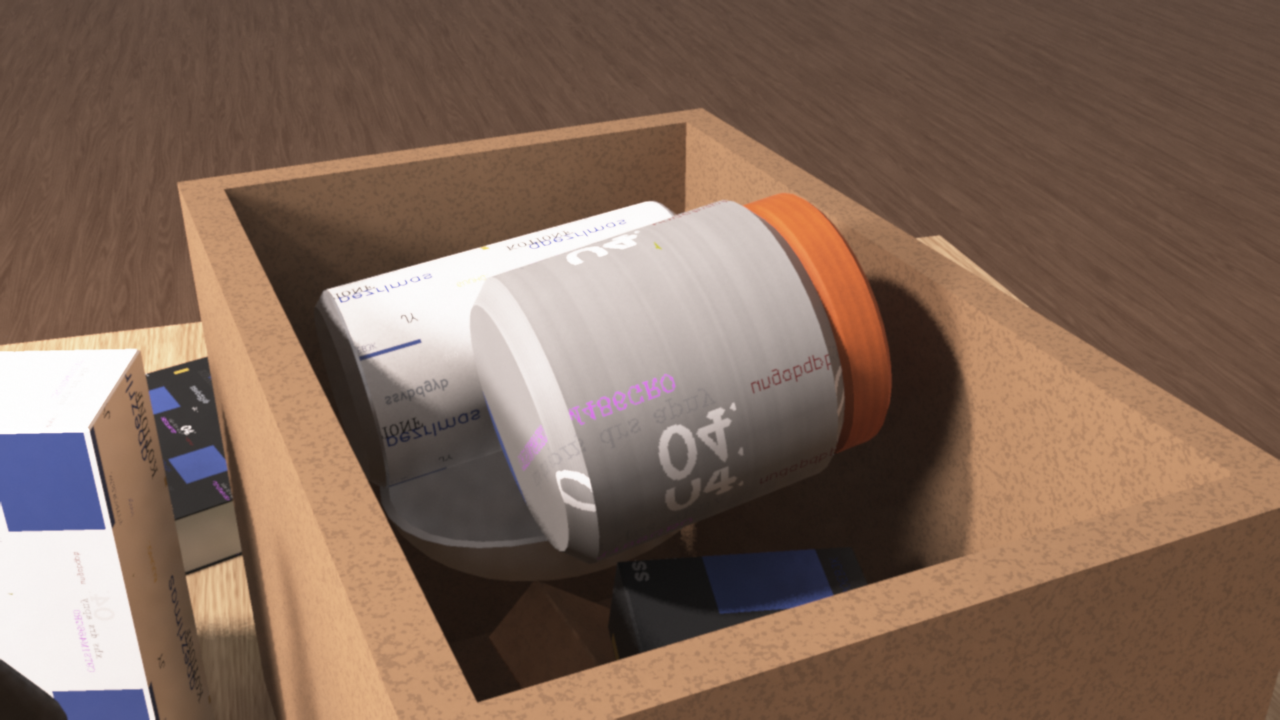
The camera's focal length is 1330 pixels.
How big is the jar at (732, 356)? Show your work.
Physical size ≈ 11.4 cm
Edges: (497, 434), (877, 308)
Apparent size = √((877 - 497)² + (434 - 308)²) = 400 px
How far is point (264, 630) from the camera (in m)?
0.495
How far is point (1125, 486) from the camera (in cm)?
32.5
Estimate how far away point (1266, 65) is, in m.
3.687
